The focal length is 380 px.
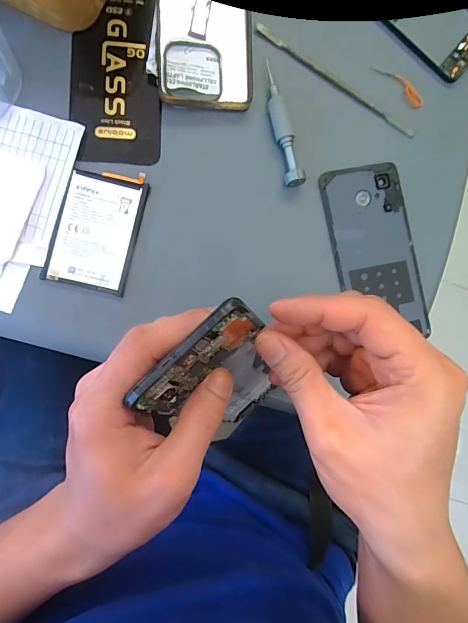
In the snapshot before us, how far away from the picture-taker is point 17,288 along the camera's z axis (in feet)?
0.992

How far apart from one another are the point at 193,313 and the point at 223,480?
288 mm

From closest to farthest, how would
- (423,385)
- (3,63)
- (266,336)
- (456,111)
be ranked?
(423,385) → (266,336) → (3,63) → (456,111)

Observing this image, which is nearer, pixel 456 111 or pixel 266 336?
pixel 266 336

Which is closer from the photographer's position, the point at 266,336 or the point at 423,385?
the point at 423,385

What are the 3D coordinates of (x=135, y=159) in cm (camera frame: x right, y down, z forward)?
(-8.2, -12.7, 31.9)

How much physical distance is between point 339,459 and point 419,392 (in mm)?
47

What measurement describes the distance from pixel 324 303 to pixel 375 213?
198 mm

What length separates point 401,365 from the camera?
0.559ft

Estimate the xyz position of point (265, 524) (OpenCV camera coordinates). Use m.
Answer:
(0.032, 0.220, 0.396)

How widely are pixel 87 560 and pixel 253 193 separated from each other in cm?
28.8

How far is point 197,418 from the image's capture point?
0.193 meters

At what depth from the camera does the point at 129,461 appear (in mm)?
183

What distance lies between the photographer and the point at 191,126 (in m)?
0.331

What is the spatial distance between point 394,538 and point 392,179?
28.7cm

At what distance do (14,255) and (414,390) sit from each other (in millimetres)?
293

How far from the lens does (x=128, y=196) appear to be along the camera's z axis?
0.314 meters

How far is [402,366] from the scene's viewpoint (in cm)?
17.0

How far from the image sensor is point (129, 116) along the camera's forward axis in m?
0.324

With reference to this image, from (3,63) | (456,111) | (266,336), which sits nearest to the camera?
(266,336)

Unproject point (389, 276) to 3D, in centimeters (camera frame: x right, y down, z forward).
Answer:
(13.8, -3.1, 34.1)

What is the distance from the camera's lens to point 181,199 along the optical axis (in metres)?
0.328

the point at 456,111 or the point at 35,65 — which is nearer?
the point at 35,65
